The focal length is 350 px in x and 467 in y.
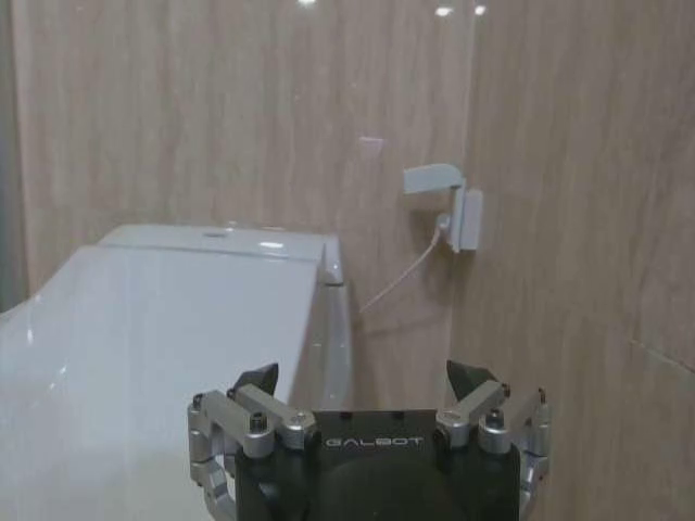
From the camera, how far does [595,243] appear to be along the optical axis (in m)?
0.326

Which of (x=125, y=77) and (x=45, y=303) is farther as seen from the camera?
(x=125, y=77)

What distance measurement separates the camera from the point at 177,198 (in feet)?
2.628

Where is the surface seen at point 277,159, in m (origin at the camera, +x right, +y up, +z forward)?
(-0.170, 0.185, 0.799)

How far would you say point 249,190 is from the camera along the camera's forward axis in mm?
804

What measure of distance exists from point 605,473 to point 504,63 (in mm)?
484

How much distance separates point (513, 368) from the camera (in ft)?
1.585

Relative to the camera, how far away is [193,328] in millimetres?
436

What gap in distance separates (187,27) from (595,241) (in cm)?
84.1

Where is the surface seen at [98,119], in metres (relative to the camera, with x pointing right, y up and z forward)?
(-0.580, 0.252, 0.789)

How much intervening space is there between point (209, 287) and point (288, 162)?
1.283ft

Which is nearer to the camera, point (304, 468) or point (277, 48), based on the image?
point (304, 468)

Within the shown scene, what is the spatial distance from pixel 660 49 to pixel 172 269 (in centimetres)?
54.6

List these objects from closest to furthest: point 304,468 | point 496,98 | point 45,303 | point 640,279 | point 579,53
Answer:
1. point 304,468
2. point 640,279
3. point 579,53
4. point 45,303
5. point 496,98

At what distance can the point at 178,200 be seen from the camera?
801mm

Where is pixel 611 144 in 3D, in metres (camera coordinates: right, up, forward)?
(0.235, 0.083, 0.313)

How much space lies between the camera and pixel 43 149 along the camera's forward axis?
795mm

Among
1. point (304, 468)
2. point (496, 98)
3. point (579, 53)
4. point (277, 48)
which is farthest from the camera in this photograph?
point (277, 48)

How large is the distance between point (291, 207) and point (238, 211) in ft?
0.406

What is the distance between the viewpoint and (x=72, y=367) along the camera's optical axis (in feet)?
1.375

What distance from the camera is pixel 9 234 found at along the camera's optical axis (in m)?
0.798

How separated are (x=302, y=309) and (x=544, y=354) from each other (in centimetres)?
29.3

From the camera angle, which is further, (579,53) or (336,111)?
(336,111)
